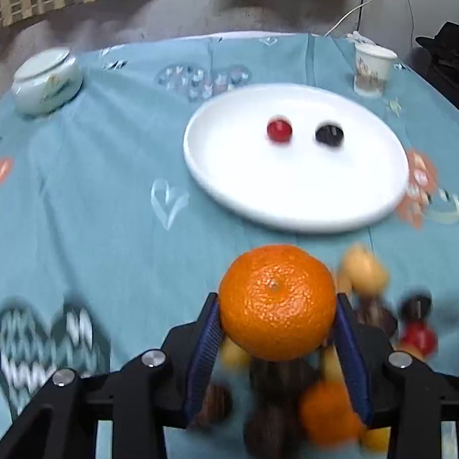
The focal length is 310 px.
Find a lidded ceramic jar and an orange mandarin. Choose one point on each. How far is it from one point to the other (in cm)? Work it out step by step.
Lidded ceramic jar: at (46, 82), depth ≈ 35.9 cm
Orange mandarin: at (277, 302), depth ≈ 10.1 cm
Offset across the image ≈ 43.7 cm
Depth offset = 35.9 − 10.1 = 25.8 cm
Distance = √(offset across the image² + depth offset²) = √(43.7² + 25.8²) = 50.7 cm
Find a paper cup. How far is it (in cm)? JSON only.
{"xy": [372, 69], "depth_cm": 45.1}
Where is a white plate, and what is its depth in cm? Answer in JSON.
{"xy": [296, 198], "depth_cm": 31.8}
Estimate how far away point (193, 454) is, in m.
0.163
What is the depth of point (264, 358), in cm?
10.4
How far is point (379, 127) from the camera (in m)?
0.382
